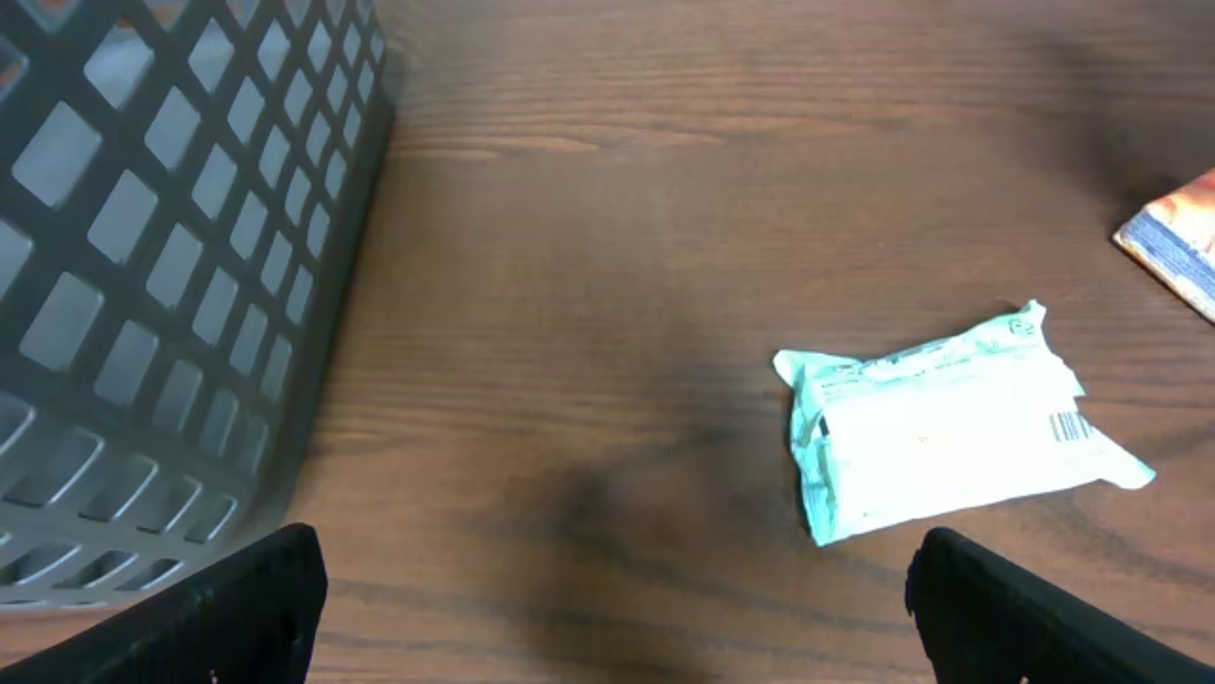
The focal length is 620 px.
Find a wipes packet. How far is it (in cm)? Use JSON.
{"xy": [938, 428], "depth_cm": 23.9}
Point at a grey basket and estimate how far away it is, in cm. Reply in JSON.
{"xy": [196, 113], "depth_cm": 19.9}
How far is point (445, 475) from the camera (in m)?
0.276
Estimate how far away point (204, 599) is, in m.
0.072
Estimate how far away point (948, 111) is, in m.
0.352
